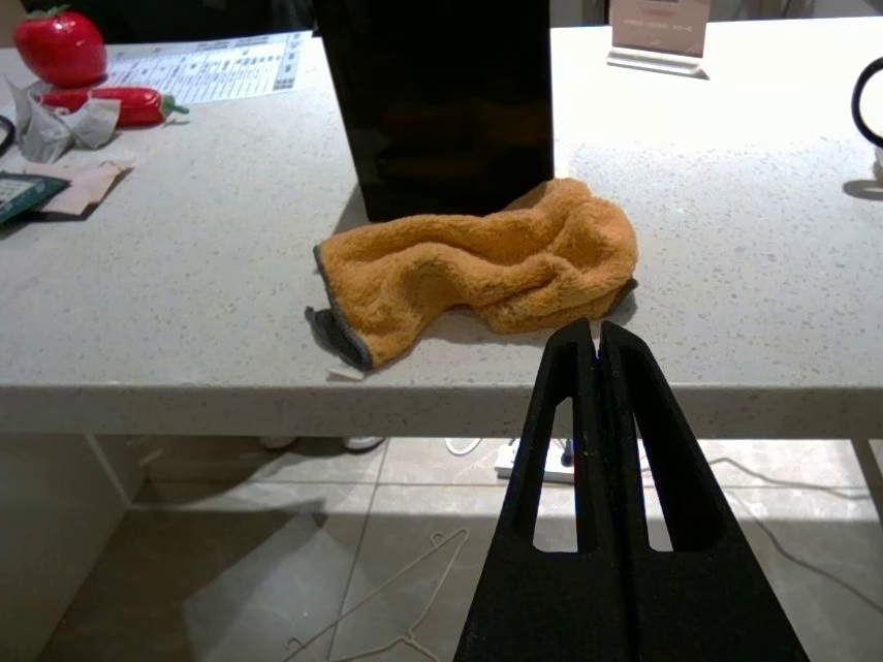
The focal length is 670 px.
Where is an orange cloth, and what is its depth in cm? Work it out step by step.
Pixel: (534, 261)
Edge pixels: (307, 314), (634, 234)
Size in the image = sqrt((634 - 307)**2 + (314 - 234)**2) = 337 px
Real size ~ 18.4 cm
Depth = focal length * real size / size in the image = 670 * 18.4 / 337 = 36.6 cm
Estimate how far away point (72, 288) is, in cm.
41.0
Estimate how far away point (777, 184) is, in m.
0.477
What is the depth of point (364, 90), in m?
0.390
